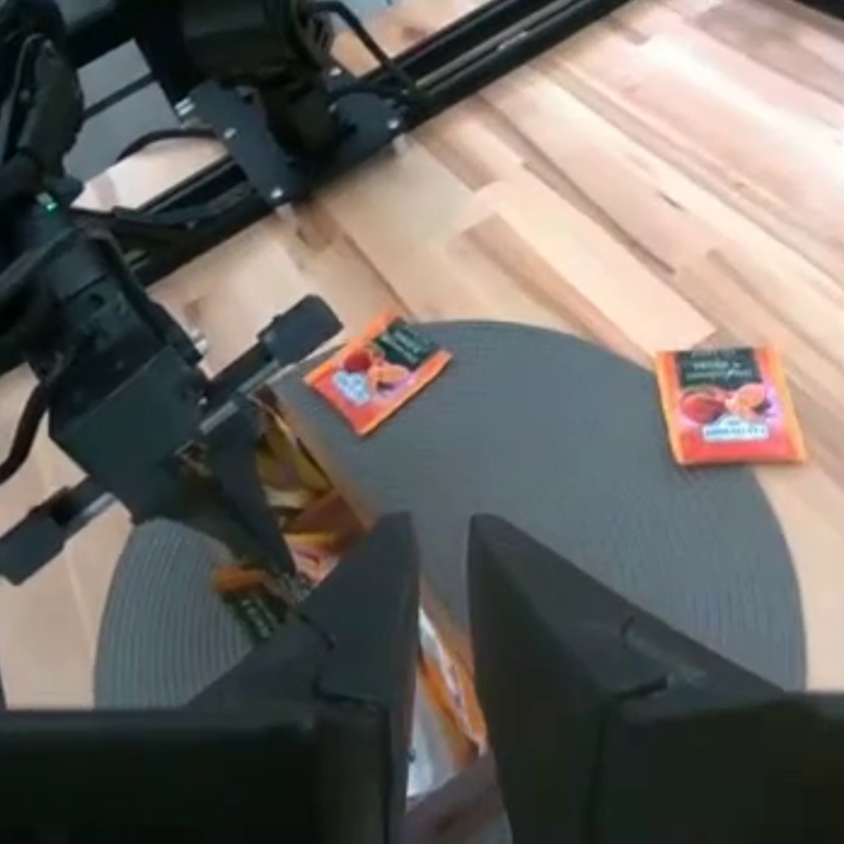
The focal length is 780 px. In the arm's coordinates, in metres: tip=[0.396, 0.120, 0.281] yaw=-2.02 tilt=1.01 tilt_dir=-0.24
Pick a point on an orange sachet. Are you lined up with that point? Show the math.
Orange sachet: at (729, 412)
Going straight down, the gripper lands at: (604, 828)
Error right in the image ≈ 0.096 m
Error up in the image ≈ 0.194 m
Image right, in the arm's axes = (cos(yaw), sin(yaw)) = (cos(-2.02), sin(-2.02)) = (-0.434, -0.901)
Image up, in the arm's axes = (-sin(yaw), cos(yaw)) = (0.901, -0.434)
Move = error right * image right + error up * image up = 0.096 * (-0.434, -0.901) + 0.194 * (0.901, -0.434) = (0.133, -0.171) m
Goal = tip + move = (0.396, 0.120) + (0.133, -0.171) = (0.529, -0.051) m
Length of the move = sqrt(0.133^2 + (-0.171)^2) = 0.217 m
Lined up (within 0.02 m)? 0.217 >= 0.02, so no
